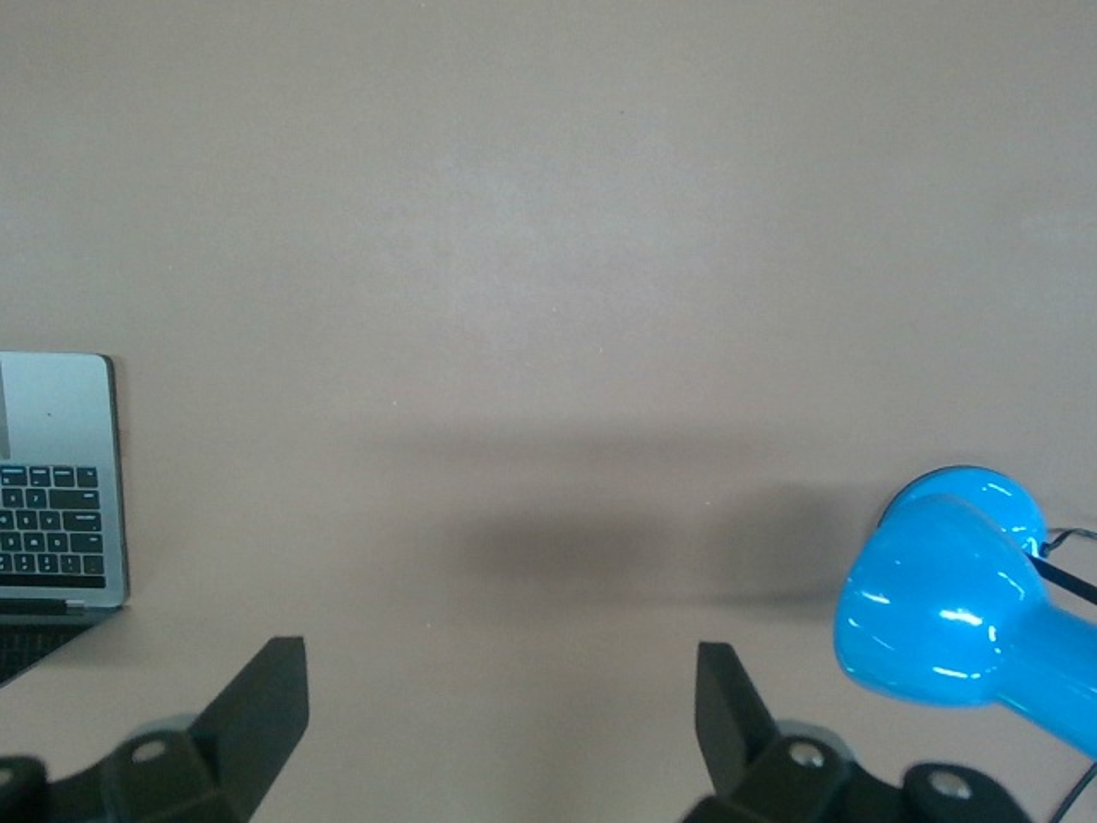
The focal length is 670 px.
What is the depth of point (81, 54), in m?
0.499
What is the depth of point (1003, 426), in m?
0.542
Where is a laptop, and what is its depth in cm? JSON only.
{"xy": [62, 535], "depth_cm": 54.2}
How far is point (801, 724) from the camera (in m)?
0.577
